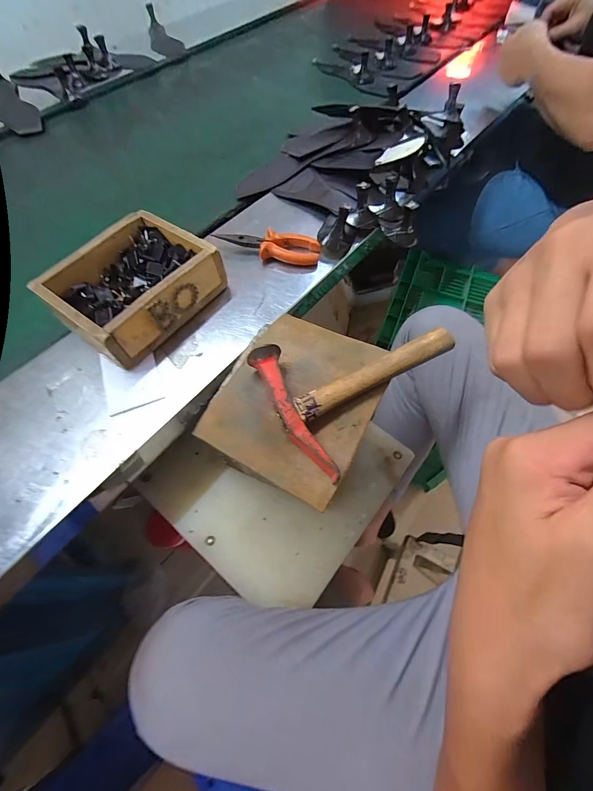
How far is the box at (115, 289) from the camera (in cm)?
43.7
